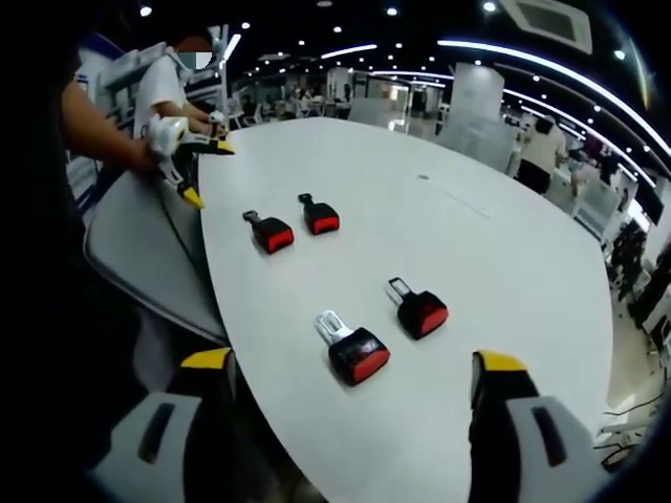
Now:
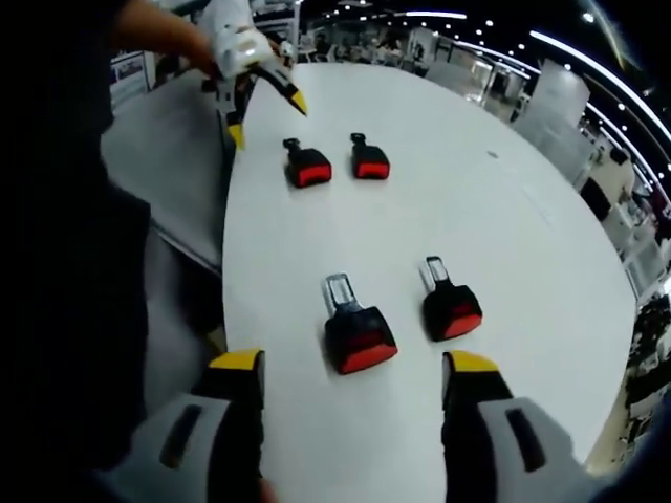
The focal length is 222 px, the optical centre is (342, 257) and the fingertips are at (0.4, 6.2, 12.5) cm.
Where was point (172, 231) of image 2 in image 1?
[165, 305]
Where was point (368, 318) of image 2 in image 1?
[360, 337]
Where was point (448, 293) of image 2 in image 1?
[414, 302]
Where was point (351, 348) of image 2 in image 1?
[355, 364]
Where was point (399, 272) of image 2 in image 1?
[370, 297]
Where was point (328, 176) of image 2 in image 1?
[291, 238]
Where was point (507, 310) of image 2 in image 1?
[470, 299]
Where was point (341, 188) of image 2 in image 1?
[304, 245]
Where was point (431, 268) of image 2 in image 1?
[394, 288]
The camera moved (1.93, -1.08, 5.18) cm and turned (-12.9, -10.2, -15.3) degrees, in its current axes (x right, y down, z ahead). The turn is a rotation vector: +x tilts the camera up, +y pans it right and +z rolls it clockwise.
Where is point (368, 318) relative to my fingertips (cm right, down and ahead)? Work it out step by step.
Match in image 1: (360, 337)
Lens distortion: too large to triangulate
Depth ≈ 17.1 cm
Right of the camera = (x - centre x) * depth / focal length = (368 - 342) * 17.1 / 222 = 2.0 cm
Down from the camera = (y - centre y) * depth / focal length = (318 - 257) * 17.1 / 222 = 4.7 cm
Offset = (right, down, depth) - fingertips = (2.0, 4.7, 17.1) - (0.4, 6.2, 12.5) = (1.6, -1.5, 4.6) cm
Between the fingers? no
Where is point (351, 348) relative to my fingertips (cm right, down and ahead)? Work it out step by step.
Match in image 1: (355, 364)
Lens distortion: too large to triangulate
Depth ≈ 15.4 cm
Right of the camera ≈ 0.7 cm
Down from the camera ≈ 6.7 cm
Offset = (right, down, depth) - fingertips = (0.7, 6.7, 15.4) - (0.4, 6.2, 12.5) = (0.3, 0.5, 2.9) cm
Between the fingers? no
